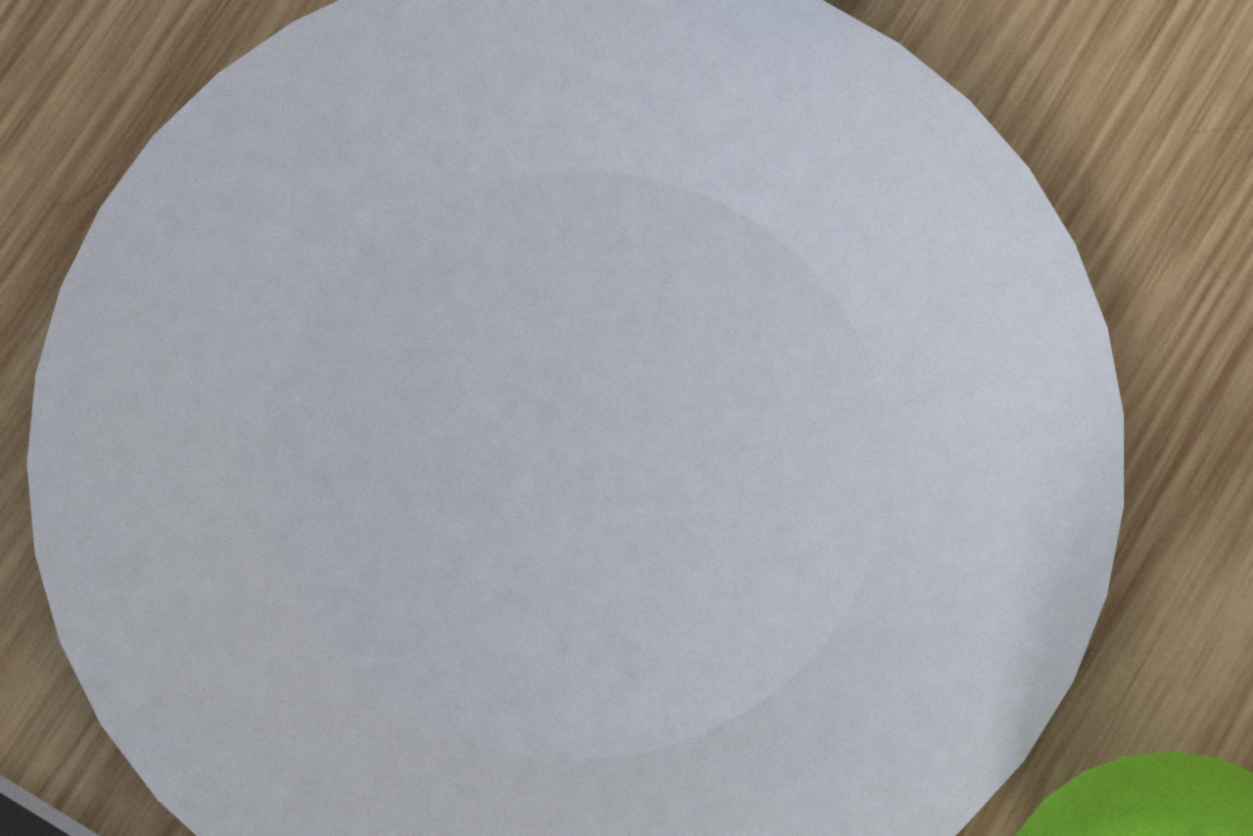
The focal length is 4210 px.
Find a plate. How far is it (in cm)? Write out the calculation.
Pixel: (577, 433)
Endpoints: (31, 417), (1123, 417)
Size in the image = 1123 - 31 = 1092 px
True size ≈ 25.9 cm
Distance = focal length * true size / size in the image = 4210 * 25.9 / 1092 = 99.9 cm
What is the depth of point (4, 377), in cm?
101.9
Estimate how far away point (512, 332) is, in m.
1.018
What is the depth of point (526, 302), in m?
1.021
